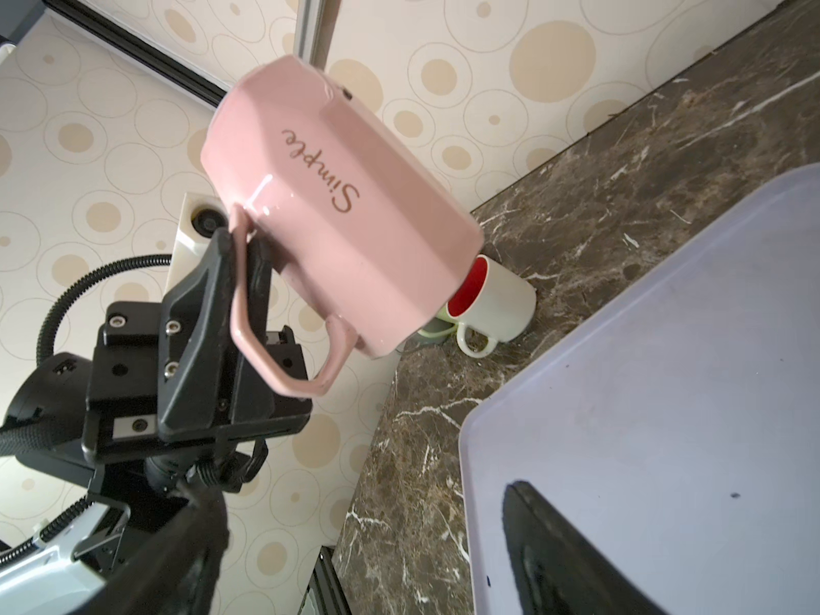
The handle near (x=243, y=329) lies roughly 6.9 centimeters from the fingertips.
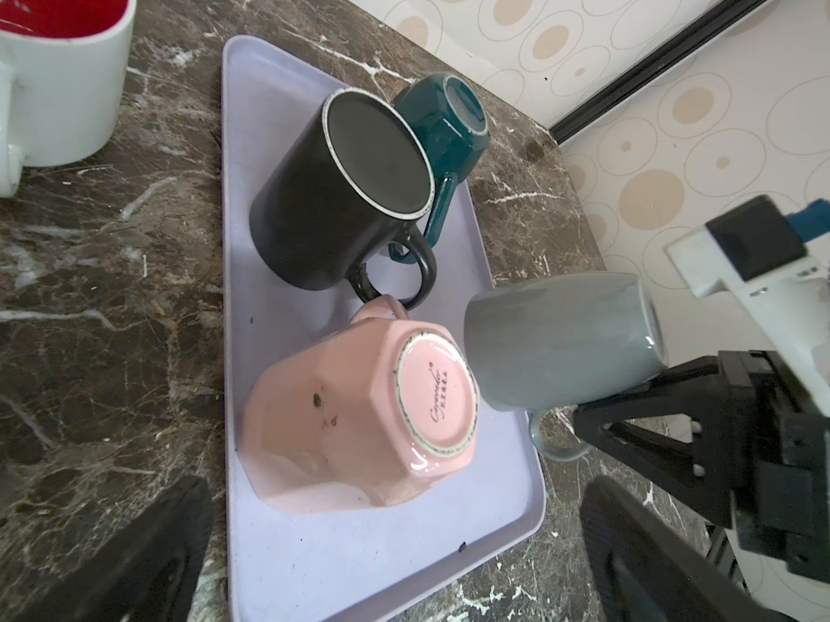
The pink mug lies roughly 4.8 centimeters from the fingertips.
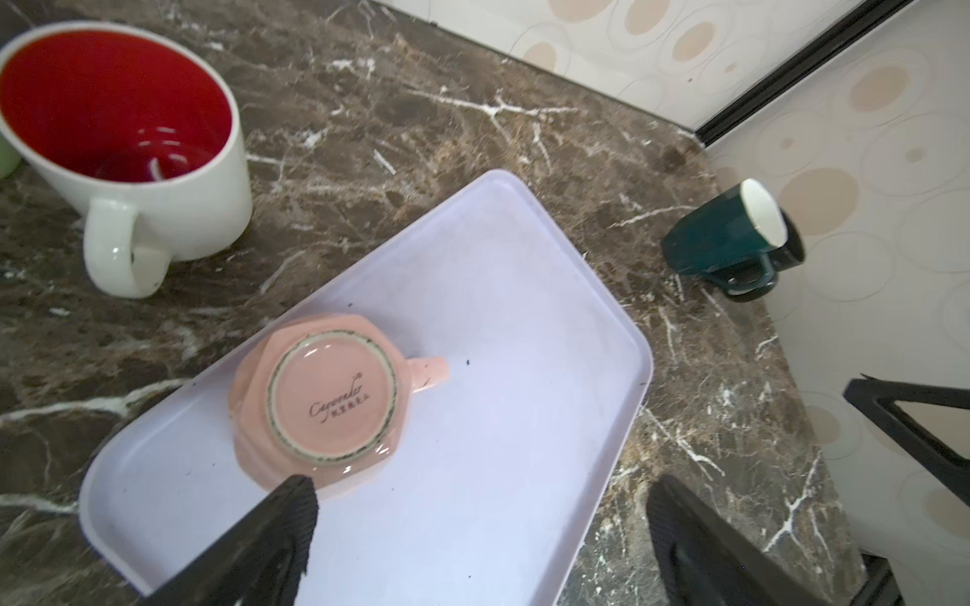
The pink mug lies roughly 7.0 centimeters from the fingertips.
